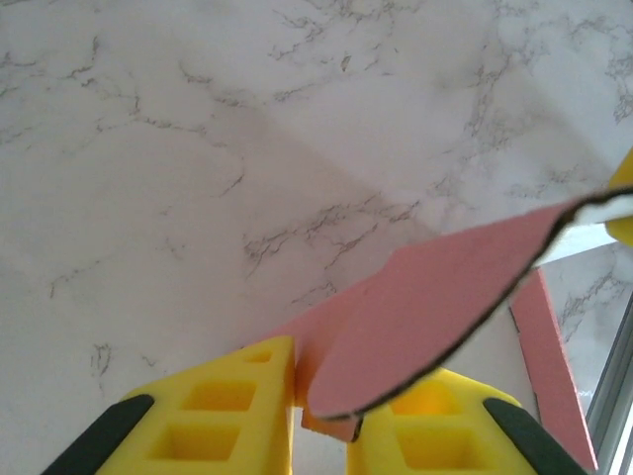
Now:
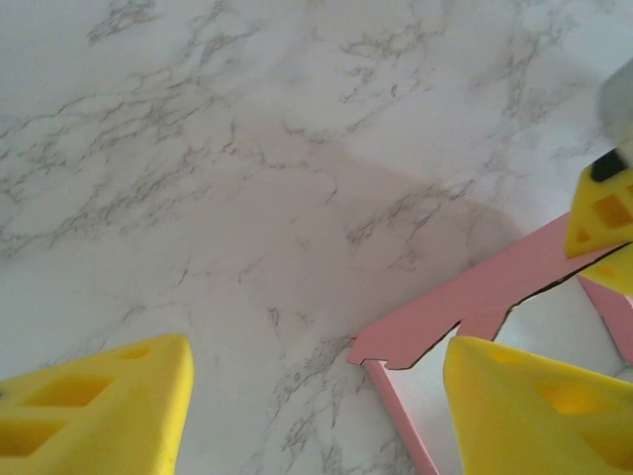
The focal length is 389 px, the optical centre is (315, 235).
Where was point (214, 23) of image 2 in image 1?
out of view
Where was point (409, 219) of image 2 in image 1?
[335, 238]
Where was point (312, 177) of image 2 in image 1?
[208, 152]
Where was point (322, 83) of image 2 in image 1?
[252, 24]
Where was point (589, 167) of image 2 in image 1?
moved
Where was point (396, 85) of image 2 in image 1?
[349, 57]
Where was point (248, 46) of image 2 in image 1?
out of view
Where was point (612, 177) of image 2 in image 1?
moved
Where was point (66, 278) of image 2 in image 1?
out of view
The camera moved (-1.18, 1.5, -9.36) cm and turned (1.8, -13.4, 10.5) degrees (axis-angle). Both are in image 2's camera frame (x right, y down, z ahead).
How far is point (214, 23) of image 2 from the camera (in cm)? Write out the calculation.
Match in image 1: out of view, so can't triangulate
Depth by eye ≈ 34.2 cm
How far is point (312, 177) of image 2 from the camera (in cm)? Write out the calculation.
Match in image 1: (208, 152)
Lens distortion: small
With the camera's turn undone = (208, 152) rotated by (-1.8, 13.4, -10.5) degrees = (290, 179)
Shift in x = 290 - 312 = -22 px
Pixels from centre = 290 - 315 = -25 px
Depth = (focal length · move right - pixels from centre · move ahead) / shift = (389 · (-1.18) - (-25) · (-9.36)) / (-22) = (-459.02 - 234) / (-22) = -693.02 / (-22) = 31.5 cm
